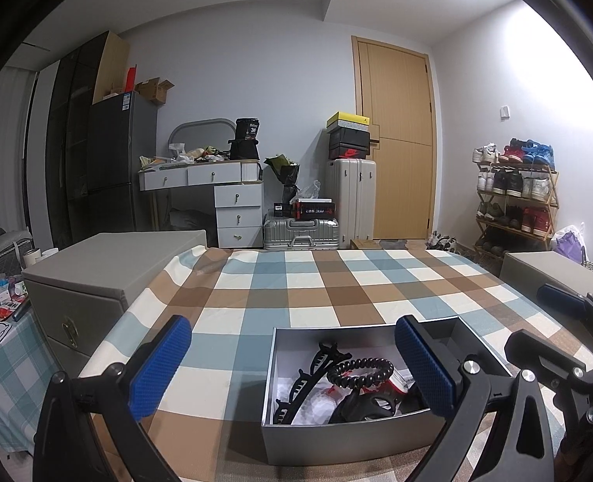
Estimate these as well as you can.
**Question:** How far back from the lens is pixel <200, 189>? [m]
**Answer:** 1.972 metres.

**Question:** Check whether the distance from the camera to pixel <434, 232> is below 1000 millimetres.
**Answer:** No.

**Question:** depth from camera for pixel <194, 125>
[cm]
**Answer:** 177.9 centimetres.

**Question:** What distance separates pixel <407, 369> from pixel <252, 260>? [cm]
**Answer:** 38.8 centimetres.

